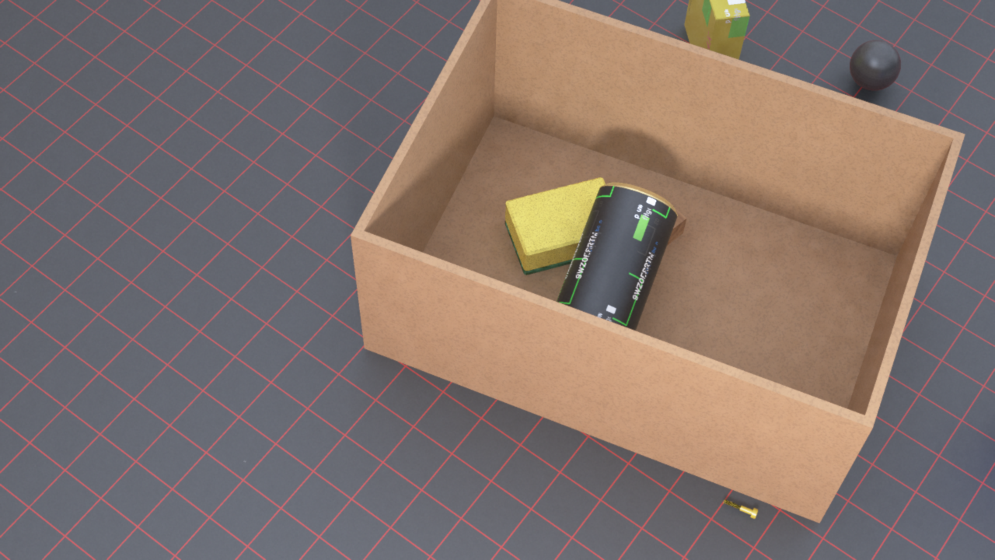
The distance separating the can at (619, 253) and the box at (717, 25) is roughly 0.25 m.
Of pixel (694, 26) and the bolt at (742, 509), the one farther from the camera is pixel (694, 26).
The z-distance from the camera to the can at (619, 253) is 1.15 m.
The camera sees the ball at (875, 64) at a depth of 1.31 m.
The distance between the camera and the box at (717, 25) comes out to 1.27 m.
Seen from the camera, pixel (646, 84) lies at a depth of 1.20 m.
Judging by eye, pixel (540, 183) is 1.28 m from the camera.
